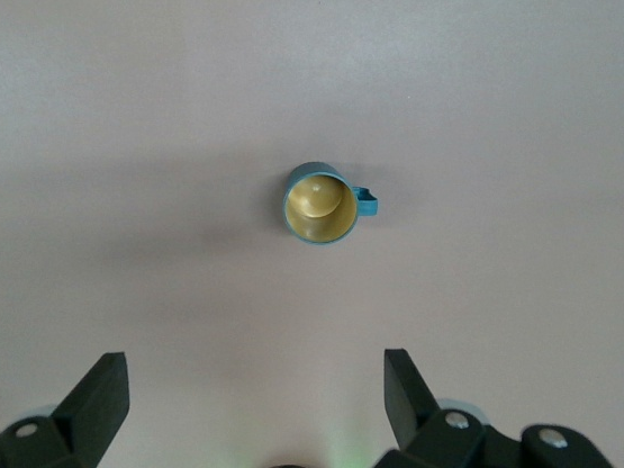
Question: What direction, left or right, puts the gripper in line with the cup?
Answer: Right

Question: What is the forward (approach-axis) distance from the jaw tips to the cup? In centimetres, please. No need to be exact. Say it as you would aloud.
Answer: Forty centimetres

